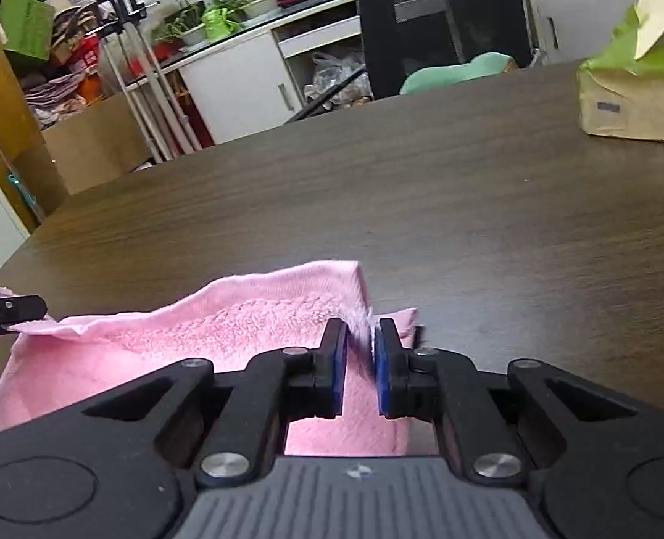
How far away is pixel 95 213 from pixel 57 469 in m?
0.63

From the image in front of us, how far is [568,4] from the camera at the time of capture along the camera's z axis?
43.41 inches

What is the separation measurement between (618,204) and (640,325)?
0.313ft

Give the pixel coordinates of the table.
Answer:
(502, 220)

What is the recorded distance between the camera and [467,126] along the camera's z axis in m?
0.38

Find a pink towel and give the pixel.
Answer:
(229, 332)

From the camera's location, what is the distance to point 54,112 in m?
1.78

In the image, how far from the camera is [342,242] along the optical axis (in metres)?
0.31

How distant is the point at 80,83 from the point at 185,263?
2.04 m

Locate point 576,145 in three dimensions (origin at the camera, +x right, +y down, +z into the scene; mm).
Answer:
(179, -89, 297)

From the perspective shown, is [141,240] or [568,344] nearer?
[568,344]

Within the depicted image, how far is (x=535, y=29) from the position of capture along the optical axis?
1192 millimetres

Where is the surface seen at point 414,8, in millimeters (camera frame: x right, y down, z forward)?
(187, -608, 948)

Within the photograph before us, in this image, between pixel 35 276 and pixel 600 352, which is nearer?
pixel 600 352

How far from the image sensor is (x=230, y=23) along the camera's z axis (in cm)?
147.8

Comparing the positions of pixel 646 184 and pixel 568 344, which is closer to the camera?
pixel 568 344

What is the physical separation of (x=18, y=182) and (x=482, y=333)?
155.8cm

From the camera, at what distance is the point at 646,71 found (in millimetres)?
234

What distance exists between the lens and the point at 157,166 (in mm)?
651
